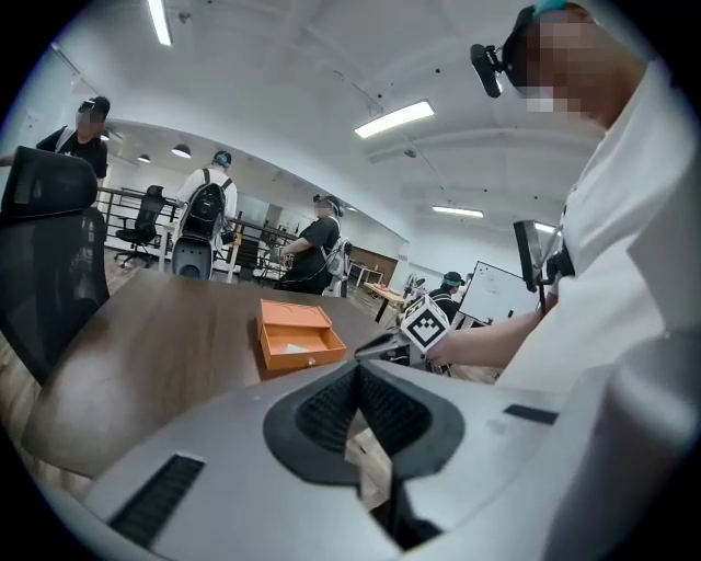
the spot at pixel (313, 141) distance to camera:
2.8 m
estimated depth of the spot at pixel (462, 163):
2.5 m
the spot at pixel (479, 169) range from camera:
2.4 m
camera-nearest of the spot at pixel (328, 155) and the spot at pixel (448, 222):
the spot at pixel (328, 155)
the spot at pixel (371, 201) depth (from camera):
4.2 m
